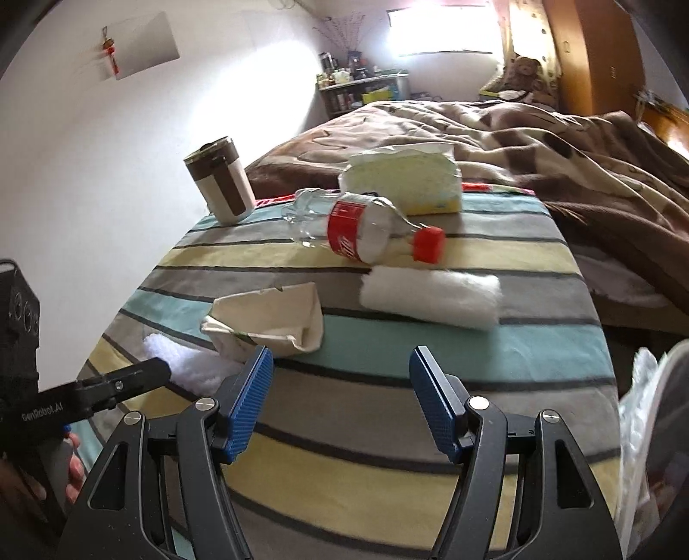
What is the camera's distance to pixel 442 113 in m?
0.91

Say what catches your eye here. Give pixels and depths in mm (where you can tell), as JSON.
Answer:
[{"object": "torn tissue pack", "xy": [405, 181], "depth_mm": 270}, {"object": "red cap", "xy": [429, 245], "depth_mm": 196}, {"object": "brown blanket", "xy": [538, 138], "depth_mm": 415}, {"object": "white fluffy roll", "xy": [430, 297], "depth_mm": 167}, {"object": "crumpled beige carton", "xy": [269, 321], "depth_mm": 198}, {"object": "white plastic bag", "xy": [646, 430]}]

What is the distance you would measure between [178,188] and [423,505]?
56.61 inches

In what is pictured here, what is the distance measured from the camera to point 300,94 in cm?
169.4

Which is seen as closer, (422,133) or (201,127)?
(422,133)

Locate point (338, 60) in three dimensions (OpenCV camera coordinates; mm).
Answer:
(-4, -2175, 1860)

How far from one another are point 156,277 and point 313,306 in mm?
315

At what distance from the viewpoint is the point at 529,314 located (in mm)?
159

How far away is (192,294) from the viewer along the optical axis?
0.946ft

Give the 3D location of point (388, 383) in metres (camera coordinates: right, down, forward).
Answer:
(0.031, 0.061, 0.157)

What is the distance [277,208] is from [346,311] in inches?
10.08

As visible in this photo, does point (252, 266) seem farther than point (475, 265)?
Yes

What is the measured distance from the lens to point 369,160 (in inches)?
11.23

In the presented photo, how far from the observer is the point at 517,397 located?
0.402ft

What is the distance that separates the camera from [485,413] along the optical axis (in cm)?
6.5

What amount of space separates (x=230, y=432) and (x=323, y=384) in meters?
0.11

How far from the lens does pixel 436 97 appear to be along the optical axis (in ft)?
6.10

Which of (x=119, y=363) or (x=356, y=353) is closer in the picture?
(x=356, y=353)
